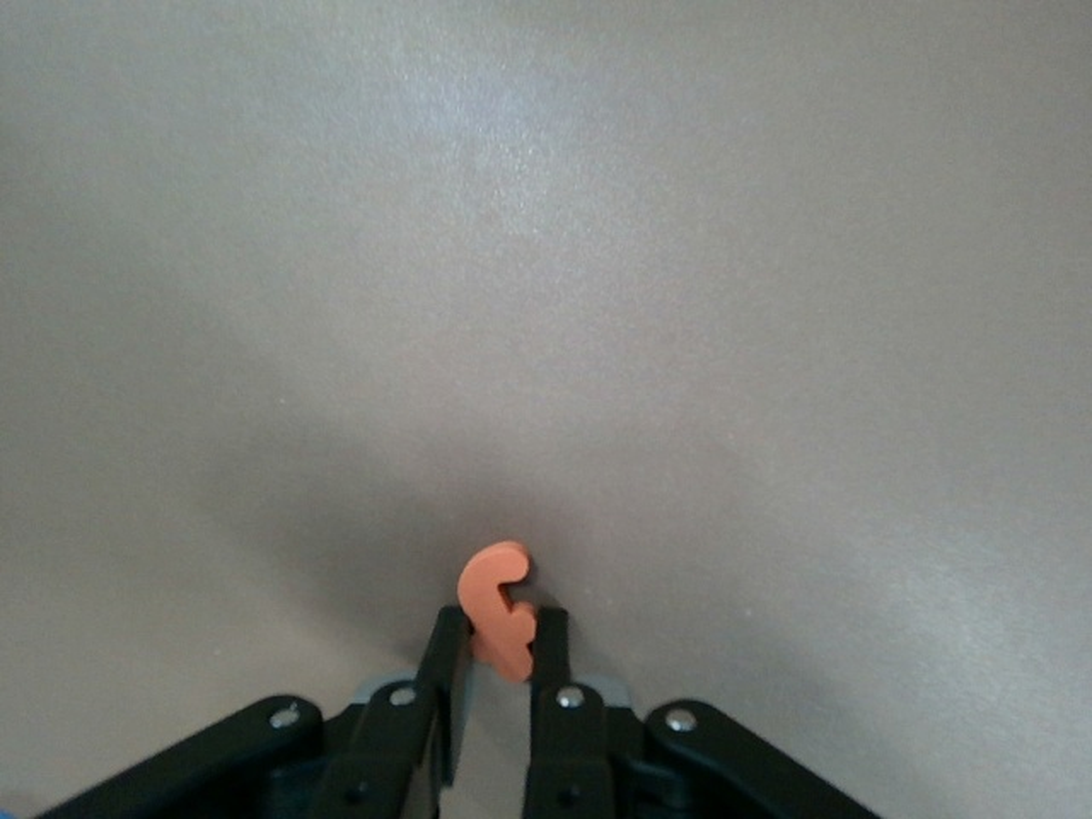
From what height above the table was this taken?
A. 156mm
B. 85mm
A
